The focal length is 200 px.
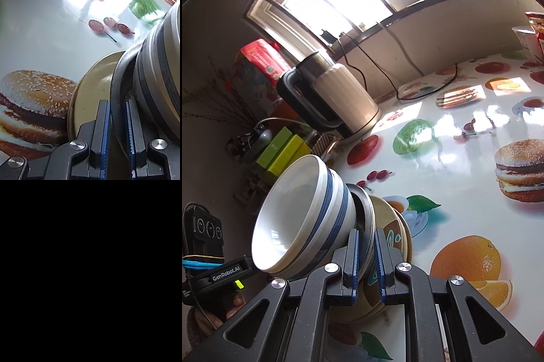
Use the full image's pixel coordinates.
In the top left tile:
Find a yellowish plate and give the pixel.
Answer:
(91, 91)

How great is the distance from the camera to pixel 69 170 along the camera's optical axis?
71mm

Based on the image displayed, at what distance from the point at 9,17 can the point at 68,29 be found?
0.067 metres

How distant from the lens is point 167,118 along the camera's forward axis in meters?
0.094

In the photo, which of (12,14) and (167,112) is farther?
(12,14)

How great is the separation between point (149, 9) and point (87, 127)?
0.273 m

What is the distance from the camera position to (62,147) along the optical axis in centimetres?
8.3

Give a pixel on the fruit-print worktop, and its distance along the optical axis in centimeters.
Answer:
[27,45], 18.3 centimeters

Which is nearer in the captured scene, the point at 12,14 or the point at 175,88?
the point at 175,88

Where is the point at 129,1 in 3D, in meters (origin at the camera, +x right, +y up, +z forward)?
(0.060, 0.139, 0.287)

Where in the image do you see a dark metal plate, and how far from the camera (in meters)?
(120,84), 0.126 meters

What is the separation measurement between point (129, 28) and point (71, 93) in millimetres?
134

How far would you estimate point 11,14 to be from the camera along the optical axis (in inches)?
7.35

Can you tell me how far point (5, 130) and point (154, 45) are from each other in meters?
0.125

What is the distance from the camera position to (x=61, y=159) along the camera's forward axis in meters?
0.076

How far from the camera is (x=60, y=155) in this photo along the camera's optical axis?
78mm

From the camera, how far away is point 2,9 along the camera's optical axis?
0.184 meters

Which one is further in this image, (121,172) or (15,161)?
(121,172)

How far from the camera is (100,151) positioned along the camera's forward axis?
8.1 cm

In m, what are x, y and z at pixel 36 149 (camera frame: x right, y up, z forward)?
(-0.043, -0.048, 0.152)
